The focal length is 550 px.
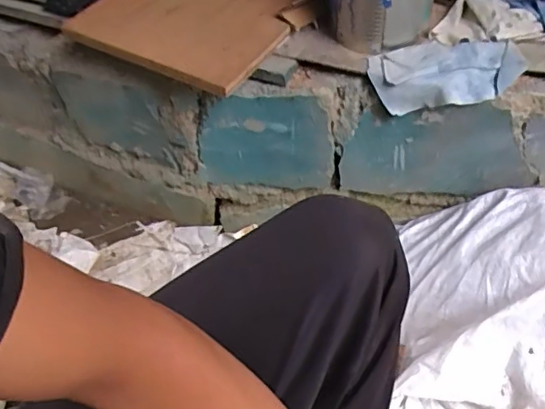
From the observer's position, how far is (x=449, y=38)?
0.798m

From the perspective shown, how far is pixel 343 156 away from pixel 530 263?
1.041ft

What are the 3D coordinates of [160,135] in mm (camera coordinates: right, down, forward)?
(-182, -113, 918)

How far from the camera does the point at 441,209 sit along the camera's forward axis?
0.874 metres

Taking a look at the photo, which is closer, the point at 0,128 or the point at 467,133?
the point at 467,133

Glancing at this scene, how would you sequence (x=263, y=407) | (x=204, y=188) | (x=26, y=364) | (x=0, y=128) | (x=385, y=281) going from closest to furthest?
(x=26, y=364), (x=263, y=407), (x=385, y=281), (x=204, y=188), (x=0, y=128)

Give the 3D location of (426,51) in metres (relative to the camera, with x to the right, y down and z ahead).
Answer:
(0.222, -0.220, 0.776)

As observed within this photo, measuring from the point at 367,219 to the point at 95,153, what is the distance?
28.55 inches

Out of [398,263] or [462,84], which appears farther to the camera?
[462,84]

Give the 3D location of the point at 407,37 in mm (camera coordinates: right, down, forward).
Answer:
(201, -246, 799)

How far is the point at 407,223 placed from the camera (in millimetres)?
916

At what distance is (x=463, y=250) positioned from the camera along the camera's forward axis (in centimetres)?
78.7

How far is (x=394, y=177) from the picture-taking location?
87.3 centimetres

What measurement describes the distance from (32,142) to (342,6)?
26.79 inches

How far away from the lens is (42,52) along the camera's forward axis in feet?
3.076

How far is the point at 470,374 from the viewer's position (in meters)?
0.700

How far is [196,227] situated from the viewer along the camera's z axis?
3.466ft

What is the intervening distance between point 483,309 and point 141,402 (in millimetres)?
541

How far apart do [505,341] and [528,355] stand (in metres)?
0.042

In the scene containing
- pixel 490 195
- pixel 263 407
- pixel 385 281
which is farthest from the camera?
pixel 490 195

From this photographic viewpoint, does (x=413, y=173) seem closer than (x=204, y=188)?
Yes

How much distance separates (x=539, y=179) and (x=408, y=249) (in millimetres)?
231

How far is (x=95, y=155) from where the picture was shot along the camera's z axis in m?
1.048
